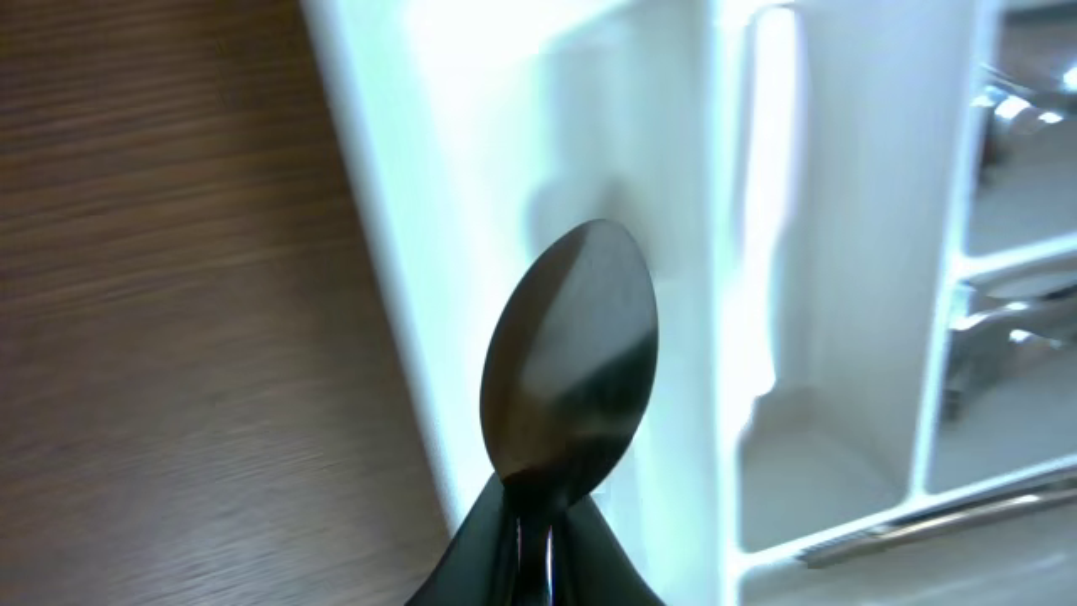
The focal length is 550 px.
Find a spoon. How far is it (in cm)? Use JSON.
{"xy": [574, 344], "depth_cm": 7.9}
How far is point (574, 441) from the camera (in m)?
0.08
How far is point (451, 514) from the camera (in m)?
0.23
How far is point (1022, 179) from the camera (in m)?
0.22
